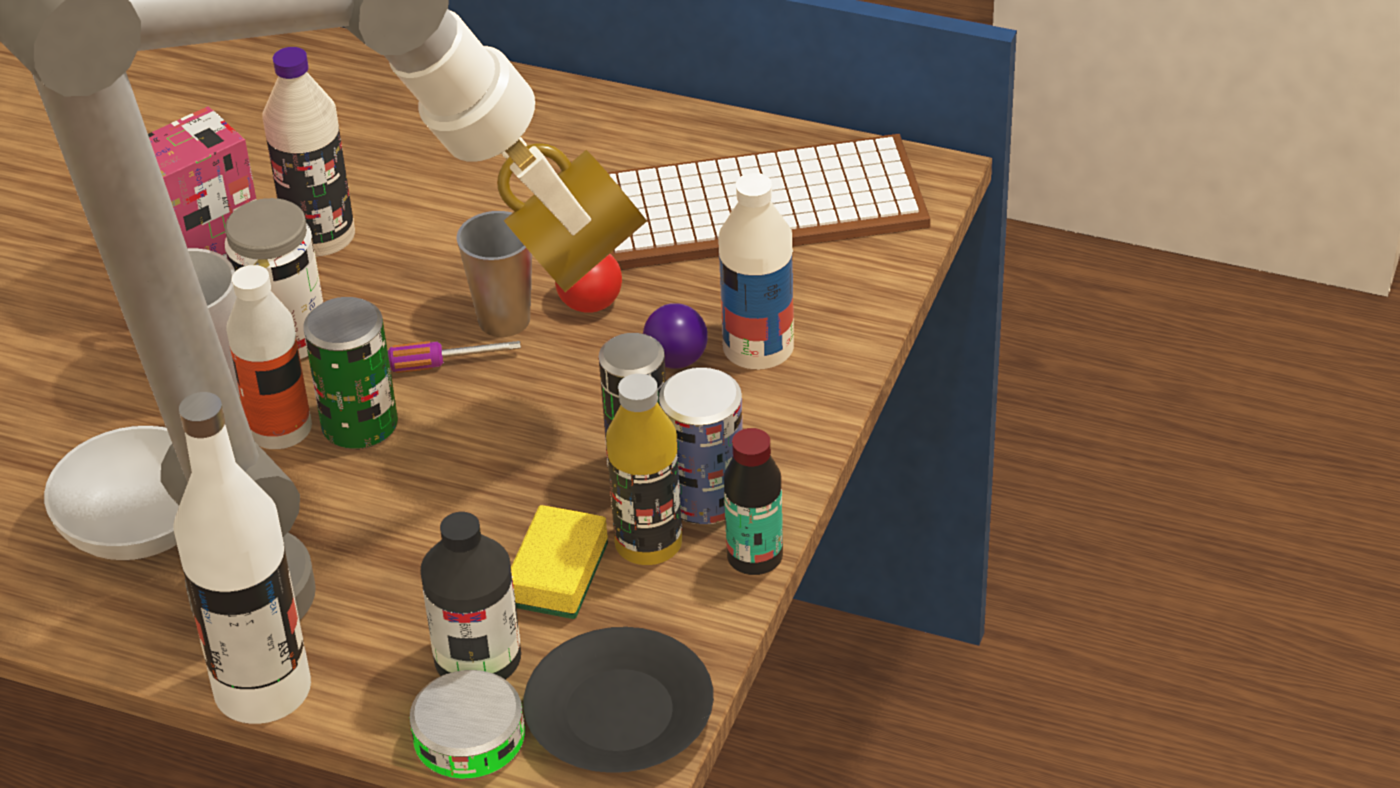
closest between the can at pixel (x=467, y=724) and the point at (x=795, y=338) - the can at pixel (x=467, y=724)
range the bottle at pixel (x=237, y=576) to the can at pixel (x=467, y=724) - 0.21 meters
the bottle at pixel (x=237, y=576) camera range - 1.98 meters
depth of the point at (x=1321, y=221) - 3.42 meters
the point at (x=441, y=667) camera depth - 2.11 meters
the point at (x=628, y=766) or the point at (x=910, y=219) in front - the point at (x=628, y=766)
